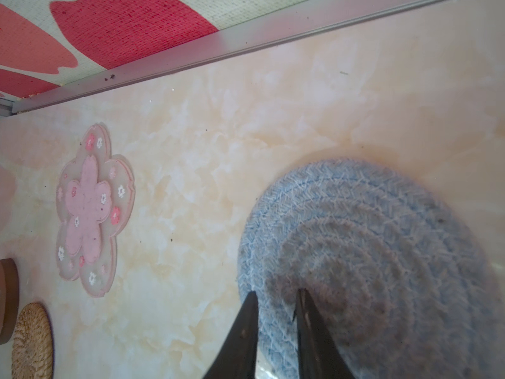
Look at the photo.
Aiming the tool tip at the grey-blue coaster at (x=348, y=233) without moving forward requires 3.1 cm to the right and 2.9 cm up.
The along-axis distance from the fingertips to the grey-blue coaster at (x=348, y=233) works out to 0.9 cm.
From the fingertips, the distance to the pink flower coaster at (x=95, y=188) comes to 21.4 cm.
